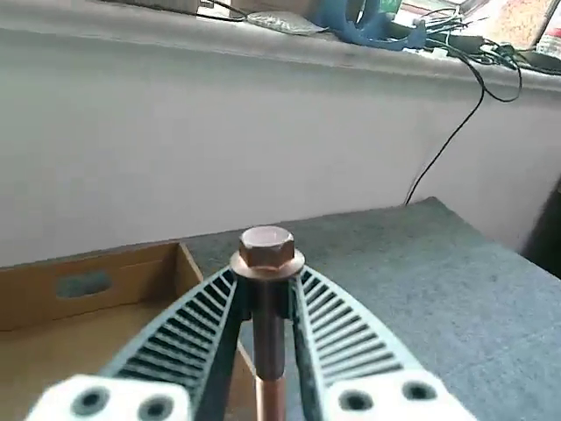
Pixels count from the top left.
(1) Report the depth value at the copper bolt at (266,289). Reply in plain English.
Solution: It's about 12.1 centimetres away.
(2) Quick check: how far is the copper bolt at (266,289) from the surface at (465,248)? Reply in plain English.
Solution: It's about 63.3 centimetres.
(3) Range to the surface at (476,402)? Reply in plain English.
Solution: It's roughly 38.1 centimetres from the lens.
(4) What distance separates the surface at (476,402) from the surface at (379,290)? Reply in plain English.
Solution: About 17.6 centimetres apart.
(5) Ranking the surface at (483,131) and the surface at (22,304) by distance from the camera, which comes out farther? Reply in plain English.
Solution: It's the surface at (483,131).
